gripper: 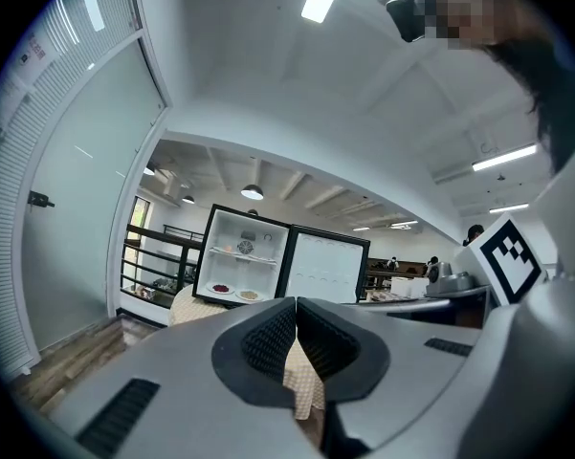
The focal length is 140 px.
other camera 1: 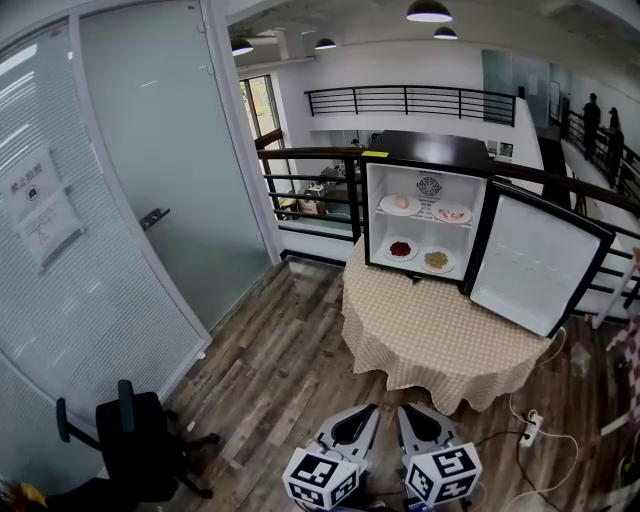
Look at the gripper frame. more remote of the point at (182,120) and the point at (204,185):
The point at (204,185)
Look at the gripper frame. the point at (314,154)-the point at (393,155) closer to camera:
The point at (314,154)
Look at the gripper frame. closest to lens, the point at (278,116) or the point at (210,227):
The point at (210,227)
